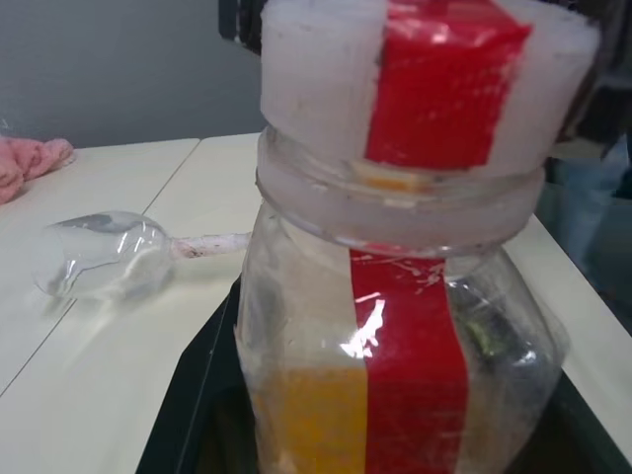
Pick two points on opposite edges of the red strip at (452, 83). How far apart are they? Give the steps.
Real size: about 2.2 cm
Endpoints: (380, 73), (507, 92)
Size in pixels = sqrt((507 - 380)^2 + (92 - 73)^2) = 128 px
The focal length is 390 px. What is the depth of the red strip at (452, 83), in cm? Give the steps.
Depth = focal length * real size / size in pixels = 390 * 2.2 / 128 = 6.7 cm
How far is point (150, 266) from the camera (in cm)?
28.8
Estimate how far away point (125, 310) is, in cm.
29.4
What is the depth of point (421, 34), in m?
0.06
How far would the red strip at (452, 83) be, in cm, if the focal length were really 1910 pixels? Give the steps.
Depth = focal length * real size / size in pixels = 1910 * 2.2 / 128 = 32.8 cm
